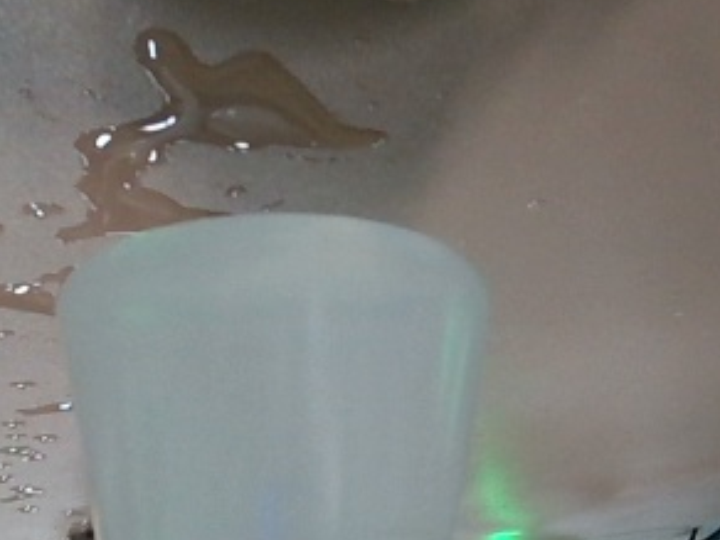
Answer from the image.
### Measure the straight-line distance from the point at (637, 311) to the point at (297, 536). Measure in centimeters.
About 25cm

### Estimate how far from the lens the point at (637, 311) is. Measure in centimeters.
About 35cm

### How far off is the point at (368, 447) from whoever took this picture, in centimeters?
About 13cm

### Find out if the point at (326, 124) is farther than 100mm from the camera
Yes

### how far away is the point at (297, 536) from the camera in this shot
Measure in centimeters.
About 12cm

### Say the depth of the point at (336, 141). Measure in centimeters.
About 21cm

